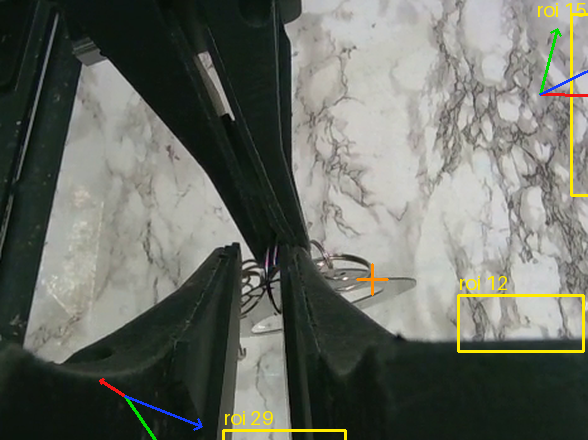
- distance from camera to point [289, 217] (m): 0.148
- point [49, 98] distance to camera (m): 0.359
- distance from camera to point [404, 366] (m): 0.035
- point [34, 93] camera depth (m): 0.357
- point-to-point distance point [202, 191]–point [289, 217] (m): 0.217
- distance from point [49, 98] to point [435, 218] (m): 0.306
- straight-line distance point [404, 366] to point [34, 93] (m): 0.394
